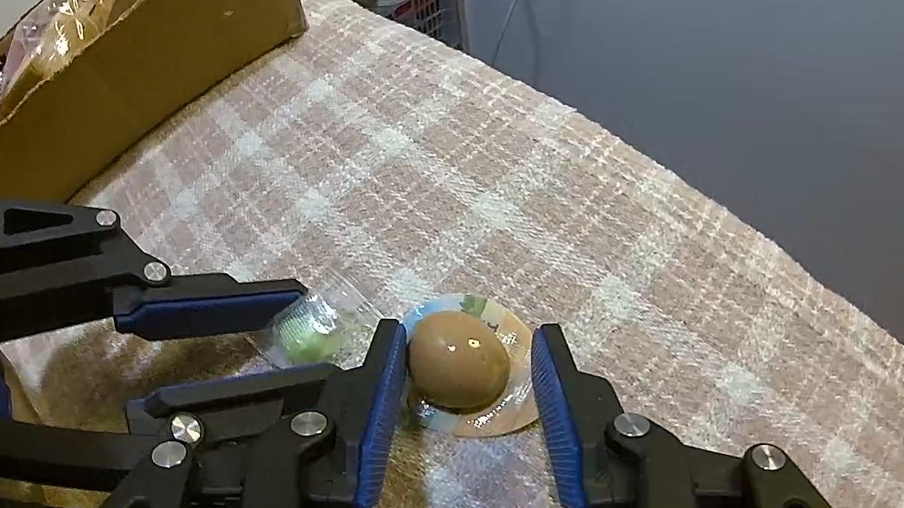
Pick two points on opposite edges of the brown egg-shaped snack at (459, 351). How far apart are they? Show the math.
Real size ≈ 2.8 cm
Opposite edges: (459, 311), (459, 411)
Apparent size = 411 − 311 = 100 px
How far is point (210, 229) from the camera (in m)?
0.16
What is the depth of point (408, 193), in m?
0.16
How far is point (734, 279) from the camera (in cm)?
13.4
